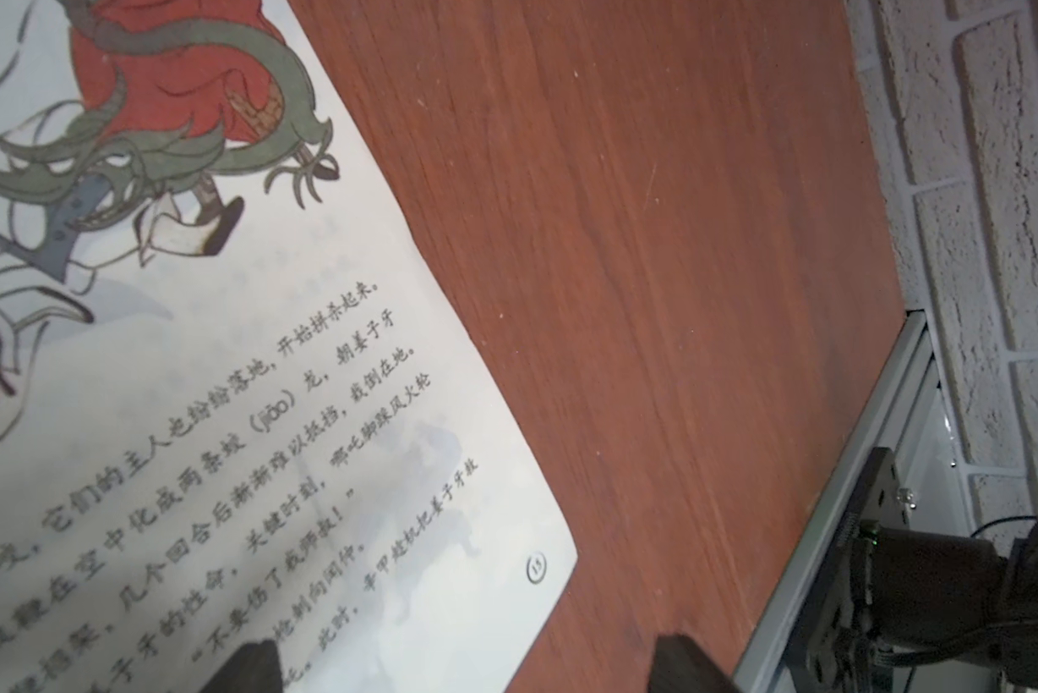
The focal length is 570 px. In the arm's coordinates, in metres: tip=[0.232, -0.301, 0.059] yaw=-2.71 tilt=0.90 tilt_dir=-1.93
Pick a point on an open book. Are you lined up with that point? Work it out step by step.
Open book: at (67, 384)
Spot straight below the gripper: (337, 578)
Offset right in the image ≈ -0.054 m
Offset up in the image ≈ 0.041 m
Image right, in the arm's axes = (cos(yaw), sin(yaw)) = (cos(-2.71), sin(-2.71)) = (-0.908, -0.418)
Image up, in the arm's axes = (-sin(yaw), cos(yaw)) = (0.418, -0.908)
Move = offset right * image right + offset up * image up = -0.054 * (-0.908, -0.418) + 0.041 * (0.418, -0.908) = (0.066, -0.015) m
Goal = tip + move = (0.232, -0.301) + (0.066, -0.015) = (0.298, -0.316) m
Length of the move = sqrt(0.066^2 + (-0.015)^2) = 0.068 m
Lined up (within 0.02 m)? 0.068 >= 0.02, so no
